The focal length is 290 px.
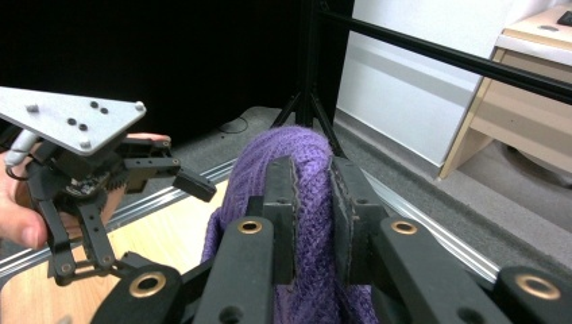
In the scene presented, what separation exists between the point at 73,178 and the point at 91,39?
1155mm

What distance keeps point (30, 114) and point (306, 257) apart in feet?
0.614

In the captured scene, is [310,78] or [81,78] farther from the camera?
[310,78]

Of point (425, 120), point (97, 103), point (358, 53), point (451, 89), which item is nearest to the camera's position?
point (97, 103)

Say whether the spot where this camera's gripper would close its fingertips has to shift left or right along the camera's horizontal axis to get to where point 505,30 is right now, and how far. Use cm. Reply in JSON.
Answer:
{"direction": "right", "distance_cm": 77.3}

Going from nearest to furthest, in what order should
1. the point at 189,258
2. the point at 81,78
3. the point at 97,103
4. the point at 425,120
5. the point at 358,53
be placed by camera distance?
the point at 97,103
the point at 189,258
the point at 81,78
the point at 425,120
the point at 358,53

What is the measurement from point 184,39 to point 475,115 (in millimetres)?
1324

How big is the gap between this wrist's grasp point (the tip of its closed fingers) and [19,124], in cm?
17.5

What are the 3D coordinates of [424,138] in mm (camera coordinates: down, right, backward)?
(-118, 702, -1480)

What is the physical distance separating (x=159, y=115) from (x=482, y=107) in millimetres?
1473

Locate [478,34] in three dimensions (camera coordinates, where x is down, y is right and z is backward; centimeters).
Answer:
(-48.0, 72.7, -109.7)

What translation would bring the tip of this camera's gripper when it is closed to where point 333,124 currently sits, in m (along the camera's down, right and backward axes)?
(-0.242, 0.300, -1.765)

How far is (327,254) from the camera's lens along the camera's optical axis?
92 mm

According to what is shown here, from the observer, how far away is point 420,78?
1373 mm

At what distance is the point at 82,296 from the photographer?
0.448 meters

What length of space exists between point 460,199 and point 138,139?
150.0 cm

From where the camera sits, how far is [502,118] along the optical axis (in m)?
1.176

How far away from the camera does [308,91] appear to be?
1522 millimetres

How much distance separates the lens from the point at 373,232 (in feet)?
0.251

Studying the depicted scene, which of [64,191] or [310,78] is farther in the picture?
[310,78]

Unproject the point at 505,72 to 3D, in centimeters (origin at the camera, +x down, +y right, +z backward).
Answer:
(-25.3, 62.2, -82.3)

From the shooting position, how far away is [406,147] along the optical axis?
1.572 metres

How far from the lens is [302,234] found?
0.091 meters

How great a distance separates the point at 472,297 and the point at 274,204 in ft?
0.152

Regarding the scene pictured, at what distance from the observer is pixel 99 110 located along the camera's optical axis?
19.9 centimetres

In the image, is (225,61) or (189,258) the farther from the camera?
(225,61)

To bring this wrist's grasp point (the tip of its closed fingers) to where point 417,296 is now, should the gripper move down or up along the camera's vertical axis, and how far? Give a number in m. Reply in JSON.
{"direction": "down", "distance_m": 0.017}
